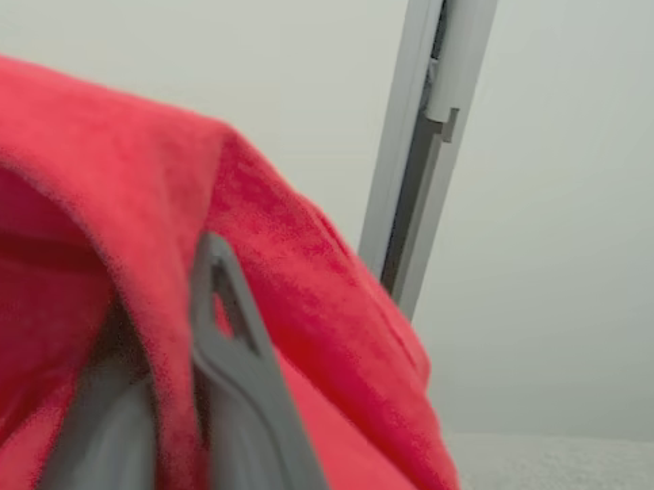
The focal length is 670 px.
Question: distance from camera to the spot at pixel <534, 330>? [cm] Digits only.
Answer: 78.9

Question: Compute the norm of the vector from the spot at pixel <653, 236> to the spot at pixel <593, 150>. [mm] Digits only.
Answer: 123

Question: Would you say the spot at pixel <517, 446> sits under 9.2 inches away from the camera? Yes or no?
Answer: no

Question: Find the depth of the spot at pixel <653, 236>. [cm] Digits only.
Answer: 75.7

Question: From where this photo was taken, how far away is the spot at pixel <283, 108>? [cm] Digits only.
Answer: 63.0

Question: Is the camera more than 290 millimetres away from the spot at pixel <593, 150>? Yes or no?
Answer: yes

